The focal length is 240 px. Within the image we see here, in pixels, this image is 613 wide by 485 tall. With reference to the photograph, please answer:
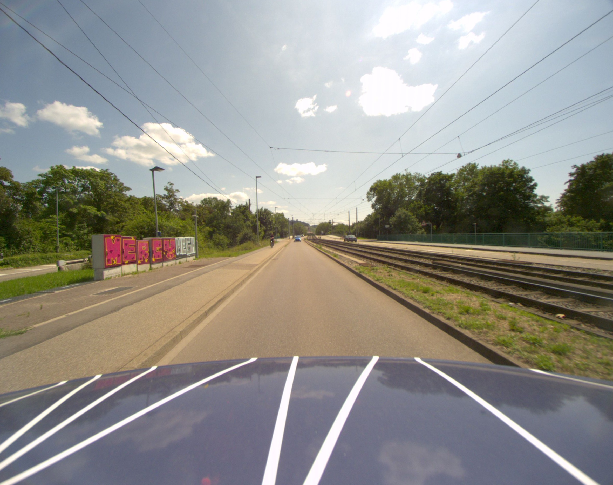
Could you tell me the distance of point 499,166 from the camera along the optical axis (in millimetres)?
46633

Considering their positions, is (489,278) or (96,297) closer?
(96,297)

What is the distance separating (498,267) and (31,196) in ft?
121

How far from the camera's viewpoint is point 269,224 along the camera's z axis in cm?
3925

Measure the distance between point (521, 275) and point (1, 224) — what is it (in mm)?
37247

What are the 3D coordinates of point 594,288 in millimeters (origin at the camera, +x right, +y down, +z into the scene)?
(7608, 1197, 6634)

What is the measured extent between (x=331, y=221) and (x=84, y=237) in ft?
191

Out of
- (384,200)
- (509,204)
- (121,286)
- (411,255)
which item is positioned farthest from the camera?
(384,200)

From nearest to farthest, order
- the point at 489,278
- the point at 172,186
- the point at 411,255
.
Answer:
1. the point at 489,278
2. the point at 411,255
3. the point at 172,186

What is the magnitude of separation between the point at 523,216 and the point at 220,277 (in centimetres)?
5454

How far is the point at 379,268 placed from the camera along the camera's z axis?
11615mm

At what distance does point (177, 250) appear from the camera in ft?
39.4

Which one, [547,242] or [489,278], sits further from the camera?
[547,242]

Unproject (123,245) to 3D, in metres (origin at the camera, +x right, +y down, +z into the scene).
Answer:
(-6.68, 0.11, 8.32)

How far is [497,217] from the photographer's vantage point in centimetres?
4548

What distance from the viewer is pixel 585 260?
1437cm

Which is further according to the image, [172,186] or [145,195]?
[145,195]

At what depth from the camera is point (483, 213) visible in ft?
155

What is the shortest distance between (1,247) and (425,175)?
233 feet

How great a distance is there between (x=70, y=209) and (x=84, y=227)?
3.01 m

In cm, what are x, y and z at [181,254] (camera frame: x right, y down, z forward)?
(-675, 66, 1240)

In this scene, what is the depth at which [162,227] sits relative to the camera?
1504cm

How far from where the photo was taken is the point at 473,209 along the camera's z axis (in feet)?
157
